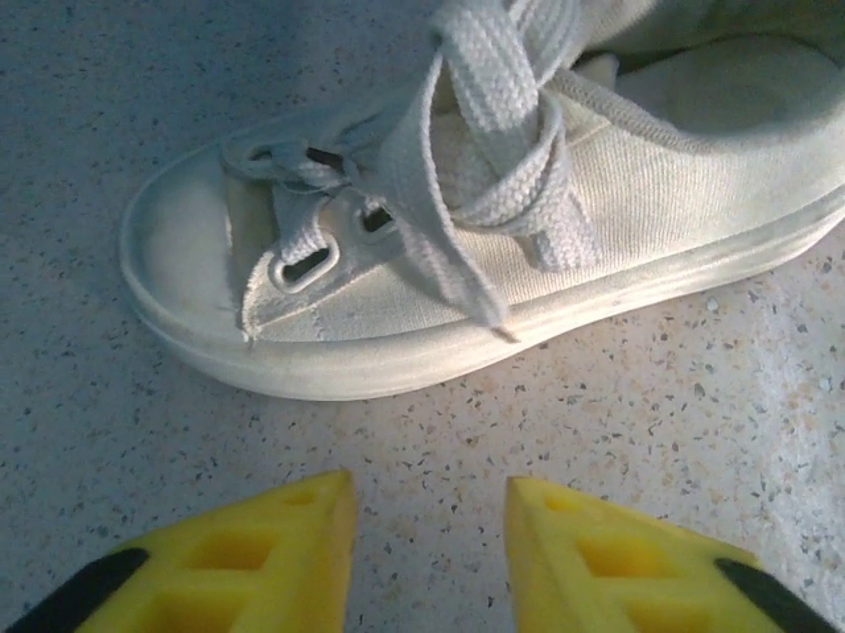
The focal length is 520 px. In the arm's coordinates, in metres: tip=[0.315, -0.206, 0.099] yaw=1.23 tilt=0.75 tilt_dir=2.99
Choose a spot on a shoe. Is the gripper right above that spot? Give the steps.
Shoe: at (588, 161)
Where the gripper would land: (475, 480)
Error right in the image ≈ 0.033 m
Error up in the image ≈ 0.071 m
Image right, in the arm's axes = (cos(yaw), sin(yaw)) = (cos(1.23), sin(1.23)) = (0.334, 0.942)
Image up, in the arm's axes = (-sin(yaw), cos(yaw)) = (-0.942, 0.334)
Move = error right × image right + error up × image up = 0.033 × (0.334, 0.942) + 0.071 × (-0.942, 0.334) = (-0.056, 0.055) m
Goal = tip + move = (0.315, -0.206) + (-0.056, 0.055) = (0.259, -0.151) m
Distance to move = √((-0.056)² + 0.055²) = 0.078 m
Lined up (within 0.02 m)? 0.078 ≥ 0.02, so no
